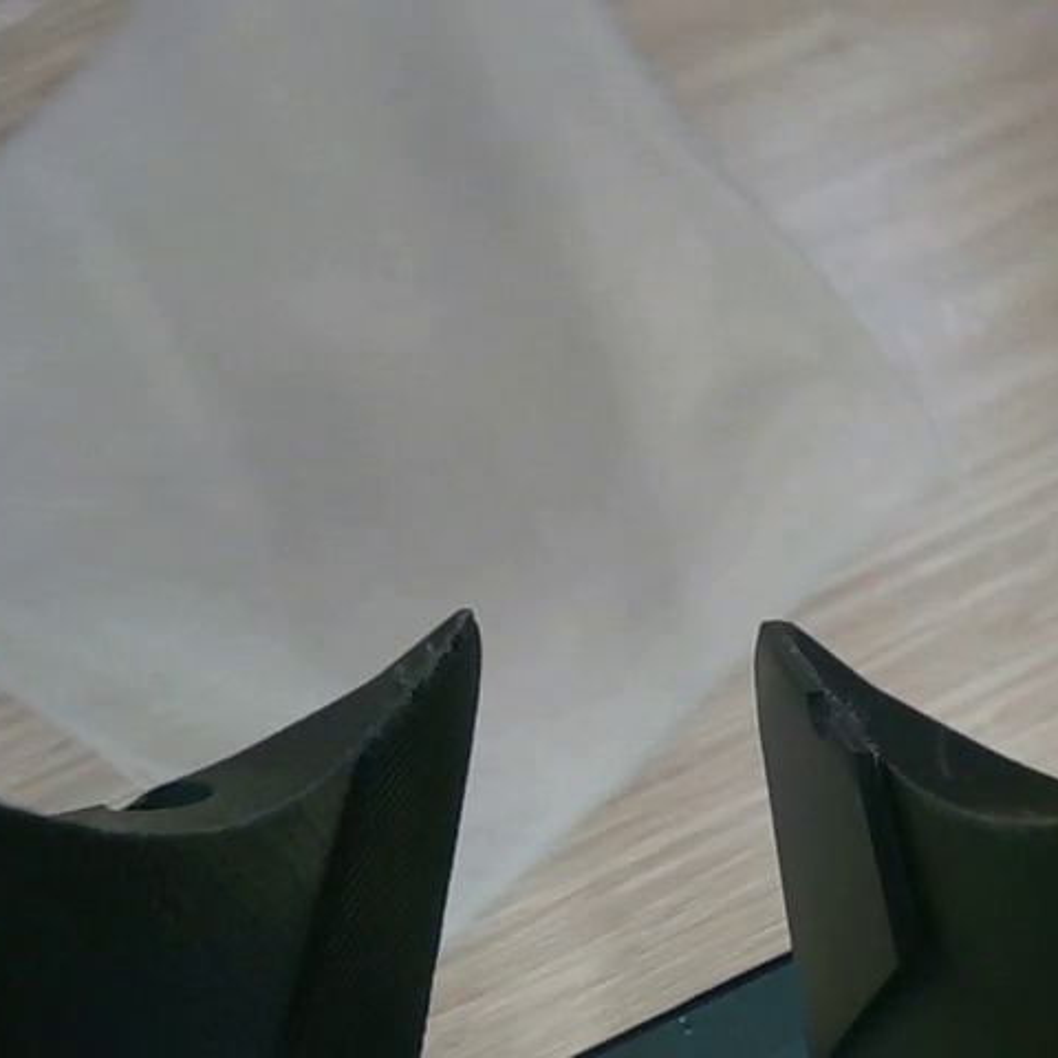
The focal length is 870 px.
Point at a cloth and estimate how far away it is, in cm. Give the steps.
Location: (378, 422)
Opposite edges: (51, 107), (664, 734)
Apparent size = √((664 − 51)² + (734 − 107)²) = 877 px
Actual size ≈ 23.3 cm
Distance = focal length × actual size ÷ apparent size = 870 × 23.3 ÷ 877 = 23.1 cm
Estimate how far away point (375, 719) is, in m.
0.100
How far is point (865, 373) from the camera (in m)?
0.255
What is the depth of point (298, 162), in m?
0.213
